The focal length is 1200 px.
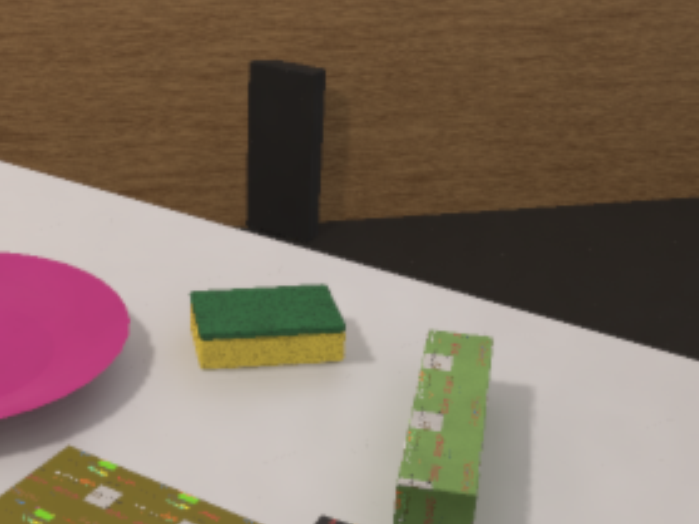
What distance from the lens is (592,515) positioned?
2.397 feet

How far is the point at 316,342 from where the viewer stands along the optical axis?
861 mm

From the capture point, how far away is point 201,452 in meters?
0.759

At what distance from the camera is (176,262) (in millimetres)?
1010

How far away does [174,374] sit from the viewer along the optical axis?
844 mm

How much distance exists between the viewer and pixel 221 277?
98.9 centimetres

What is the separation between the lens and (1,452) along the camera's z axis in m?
0.743
